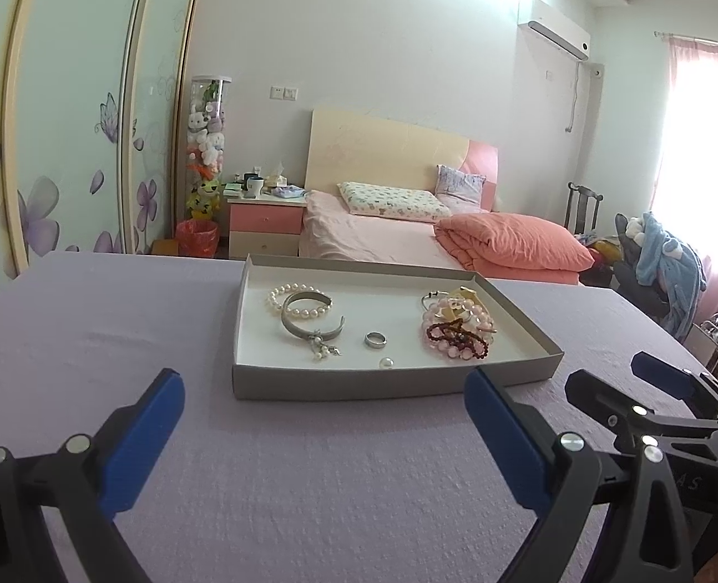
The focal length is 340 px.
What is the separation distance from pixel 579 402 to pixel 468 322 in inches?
8.80

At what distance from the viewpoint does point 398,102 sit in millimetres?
2130

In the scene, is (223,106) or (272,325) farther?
(223,106)

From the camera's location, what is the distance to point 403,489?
198mm

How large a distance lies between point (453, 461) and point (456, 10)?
2.87 metres

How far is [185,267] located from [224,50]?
2059 mm

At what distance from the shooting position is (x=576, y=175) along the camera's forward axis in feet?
9.11

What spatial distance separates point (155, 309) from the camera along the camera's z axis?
1.029ft

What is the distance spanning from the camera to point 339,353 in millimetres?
317

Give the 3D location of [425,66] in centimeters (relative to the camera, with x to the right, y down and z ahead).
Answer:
(52.0, -160.6, 203.9)

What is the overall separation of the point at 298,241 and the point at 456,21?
207.6 centimetres

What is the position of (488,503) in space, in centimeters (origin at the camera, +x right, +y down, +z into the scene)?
(9.3, 14.7, 19.2)

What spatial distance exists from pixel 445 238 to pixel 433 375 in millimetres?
1544

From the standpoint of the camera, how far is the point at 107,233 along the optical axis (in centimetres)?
107.6

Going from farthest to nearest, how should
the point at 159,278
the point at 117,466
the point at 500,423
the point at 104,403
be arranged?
the point at 159,278 → the point at 104,403 → the point at 500,423 → the point at 117,466

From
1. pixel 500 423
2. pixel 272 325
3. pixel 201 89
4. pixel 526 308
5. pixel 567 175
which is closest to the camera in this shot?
pixel 500 423

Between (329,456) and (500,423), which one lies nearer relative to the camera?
(500,423)

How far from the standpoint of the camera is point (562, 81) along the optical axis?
91.22 inches

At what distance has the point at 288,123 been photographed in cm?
201.6

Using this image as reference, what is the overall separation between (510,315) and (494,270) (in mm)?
1054

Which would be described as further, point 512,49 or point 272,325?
point 512,49

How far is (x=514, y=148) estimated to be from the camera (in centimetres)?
251.6

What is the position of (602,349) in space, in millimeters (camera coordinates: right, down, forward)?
(369, 89, 412)
